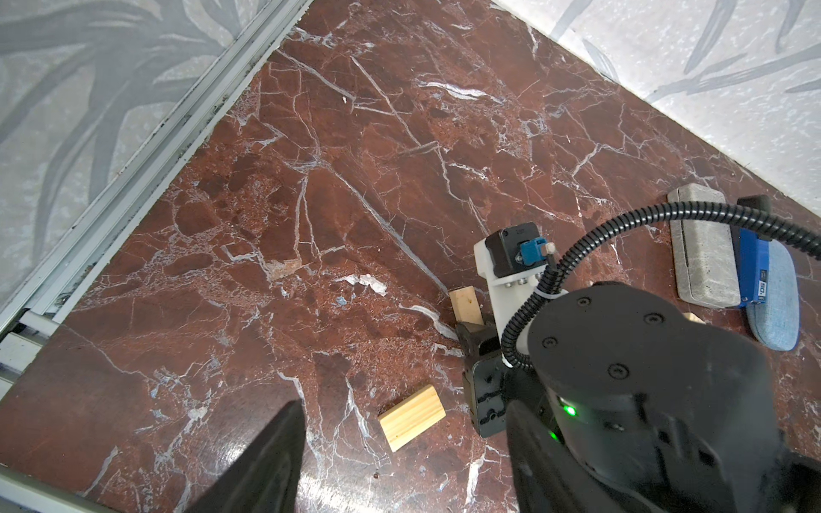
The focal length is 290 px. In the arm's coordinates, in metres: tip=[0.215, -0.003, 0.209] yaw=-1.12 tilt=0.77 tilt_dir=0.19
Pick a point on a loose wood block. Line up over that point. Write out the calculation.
Loose wood block: pixel (411, 417)
Where the gripper would land: (355, 368)
Error right in the image ≈ 0.054 m
Error up in the image ≈ -0.042 m
Image right, in the arm's axes = (cos(yaw), sin(yaw)) = (cos(-1.12), sin(-1.12)) = (0.436, -0.900)
Image up, in the arm's axes = (-sin(yaw), cos(yaw)) = (0.900, 0.436)
Move = error right · image right + error up · image up = 0.054 · (0.436, -0.900) + (-0.042) · (0.900, 0.436) = (-0.014, -0.067) m
Target = tip + move = (0.215, -0.003) + (-0.014, -0.067) = (0.201, -0.070) m
Length of the move = √((-0.014)² + (-0.067)²) = 0.068 m
Already lined up (within 0.02 m)? 0.068 ≥ 0.02, so no
